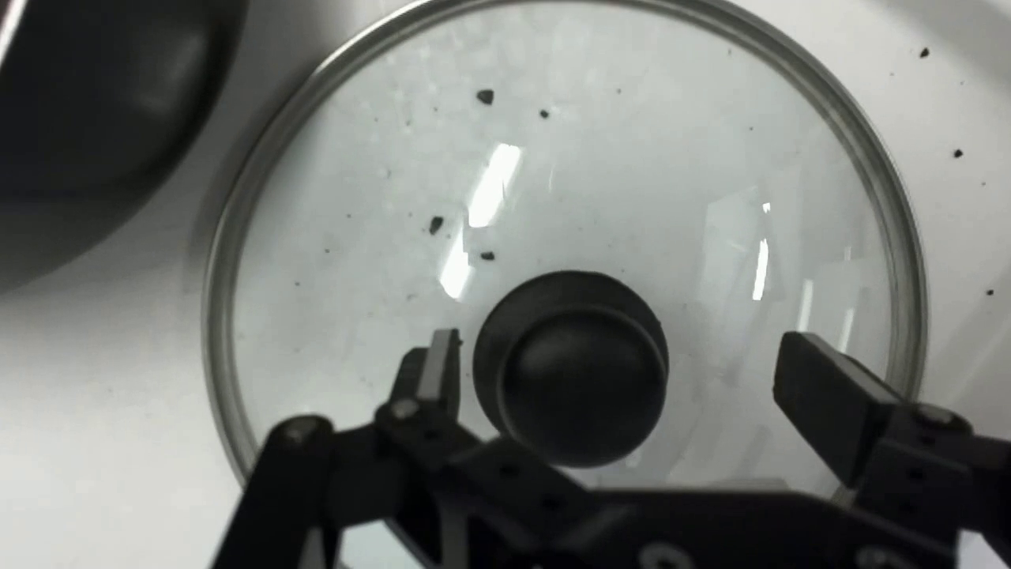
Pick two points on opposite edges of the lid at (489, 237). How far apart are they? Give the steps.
Real size: about 24.6 cm
Opposite edges: (219, 228), (918, 253)
Size in pixels = sqrt((918 - 219)^2 + (253 - 228)^2) = 699 px
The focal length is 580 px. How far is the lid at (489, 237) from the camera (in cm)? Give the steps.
Depth = focal length * real size / size in pixels = 580 * 24.6 / 699 = 20.4 cm
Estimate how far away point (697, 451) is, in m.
0.217
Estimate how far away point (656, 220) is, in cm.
20.6
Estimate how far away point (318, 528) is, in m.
0.086
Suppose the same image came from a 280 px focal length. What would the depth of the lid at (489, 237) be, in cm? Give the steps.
Depth = focal length * real size / size in pixels = 280 * 24.6 / 699 = 9.9 cm
